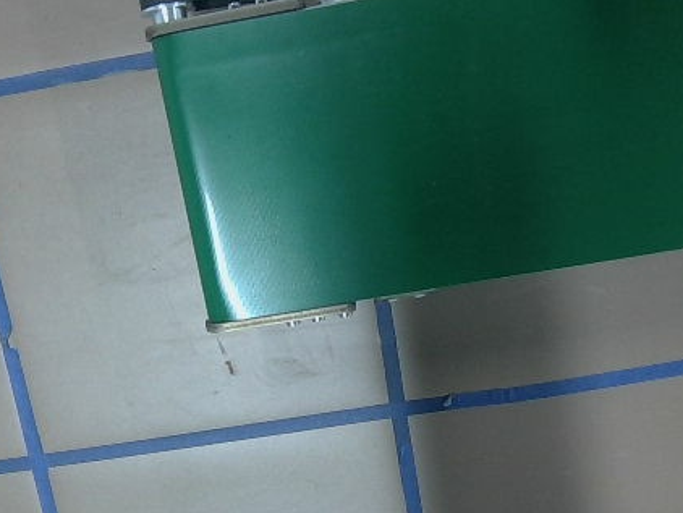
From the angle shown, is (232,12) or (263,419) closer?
(232,12)

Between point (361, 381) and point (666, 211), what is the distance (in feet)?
0.668

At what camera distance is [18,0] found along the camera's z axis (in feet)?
1.456

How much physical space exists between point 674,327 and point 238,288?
0.272 m

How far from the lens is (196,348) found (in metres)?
0.474

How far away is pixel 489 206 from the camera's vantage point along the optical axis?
386mm

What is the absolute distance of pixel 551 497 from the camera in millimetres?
485

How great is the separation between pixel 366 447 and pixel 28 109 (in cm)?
29.7

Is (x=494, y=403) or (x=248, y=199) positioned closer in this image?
(x=248, y=199)

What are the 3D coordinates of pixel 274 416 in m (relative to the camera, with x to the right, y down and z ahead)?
(-0.043, 0.104, 0.480)

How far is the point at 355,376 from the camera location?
0.475 metres

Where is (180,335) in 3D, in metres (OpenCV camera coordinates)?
(-0.102, 0.050, 0.473)

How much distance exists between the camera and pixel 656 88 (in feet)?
1.244

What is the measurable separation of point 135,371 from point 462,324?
8.28 inches

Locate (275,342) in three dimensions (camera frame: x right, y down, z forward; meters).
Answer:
(-0.042, 0.054, 0.473)

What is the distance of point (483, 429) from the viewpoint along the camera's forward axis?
1.572 ft

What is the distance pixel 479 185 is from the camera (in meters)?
0.385

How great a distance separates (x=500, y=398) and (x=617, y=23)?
0.755ft

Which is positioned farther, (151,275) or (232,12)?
(151,275)

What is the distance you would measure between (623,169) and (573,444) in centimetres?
19.0

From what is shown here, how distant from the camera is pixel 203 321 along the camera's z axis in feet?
1.547
